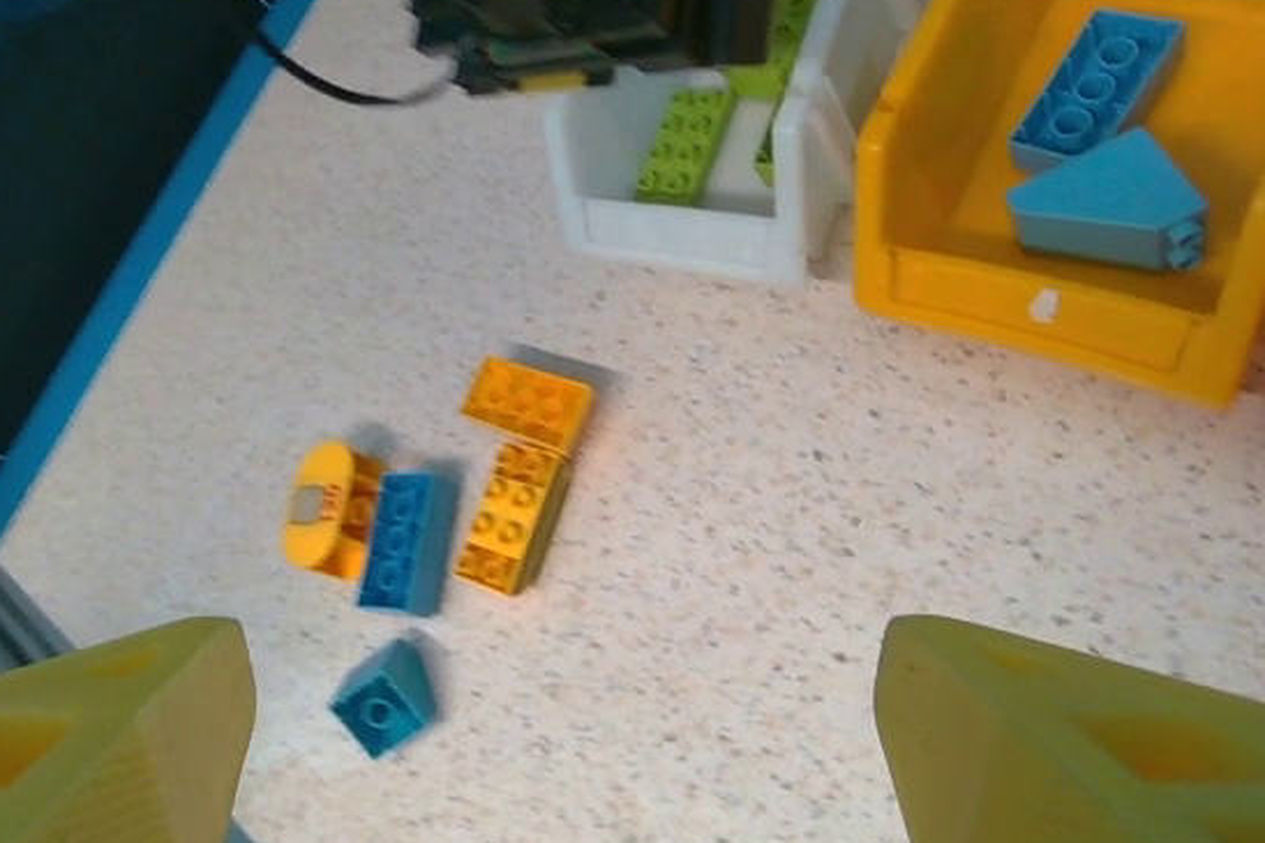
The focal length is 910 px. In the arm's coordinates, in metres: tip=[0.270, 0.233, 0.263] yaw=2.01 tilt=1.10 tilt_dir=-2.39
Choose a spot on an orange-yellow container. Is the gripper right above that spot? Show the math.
Orange-yellow container: pixel (1053, 317)
Going straight down, the gripper lands at: (980, 801)
Offset right in the image ≈ 0.060 m
Offset up in the image ≈ 0.134 m
Image right, in the arm's axes = (cos(yaw), sin(yaw)) = (cos(2.01), sin(2.01)) = (-0.425, 0.905)
Image up, in the arm's axes = (-sin(yaw), cos(yaw)) = (-0.905, -0.425)
Move = offset right × image right + offset up × image up = 0.060 × (-0.425, 0.905) + 0.134 × (-0.905, -0.425) = (-0.147, -0.003) m
Target = tip + move = (0.270, 0.233) + (-0.147, -0.003) = (0.123, 0.230) m
Length of the move = √((-0.147)² + (-0.003)²) = 0.147 m
Lined up (within 0.02 m)? 0.147 ≥ 0.02, so no
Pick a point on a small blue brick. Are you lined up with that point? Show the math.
Small blue brick: pixel (377, 698)
Going straight down, the gripper lands at: (980, 801)
Offset right in the image ≈ -0.225 m
Offset up in the image ≈ 0.046 m
Image right, in the arm's axes = (cos(yaw), sin(yaw)) = (cos(2.01), sin(2.01)) = (-0.425, 0.905)
Image up, in the arm's axes = (-sin(yaw), cos(yaw)) = (-0.905, -0.425)
Move = offset right × image right + offset up × image up = -0.225 × (-0.425, 0.905) + 0.046 × (-0.905, -0.425) = (0.054, -0.223) m
Target = tip + move = (0.270, 0.233) + (0.054, -0.223) = (0.324, 0.010) m
Length of the move = √(0.054² + (-0.223)²) = 0.229 m
Lined up (within 0.02 m)? 0.229 ≥ 0.02, so no
